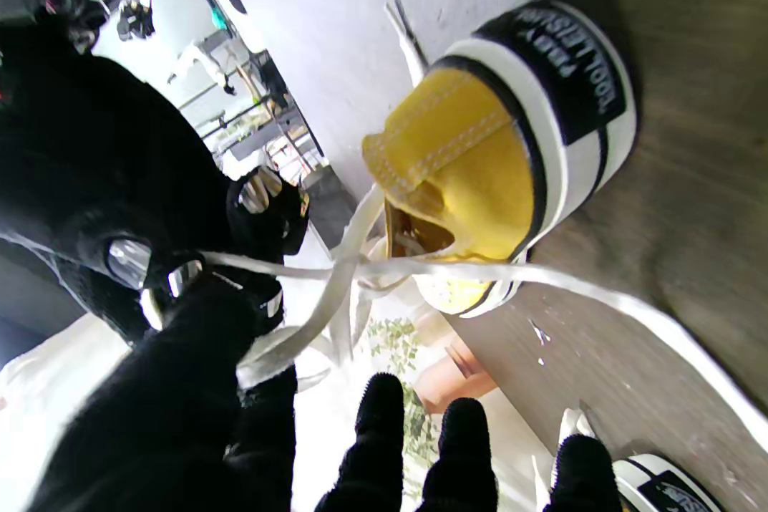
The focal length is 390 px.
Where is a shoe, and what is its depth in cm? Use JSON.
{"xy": [504, 142], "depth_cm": 9.4}
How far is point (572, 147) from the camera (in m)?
0.095
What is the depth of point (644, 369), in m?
0.167
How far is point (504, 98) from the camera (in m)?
0.093
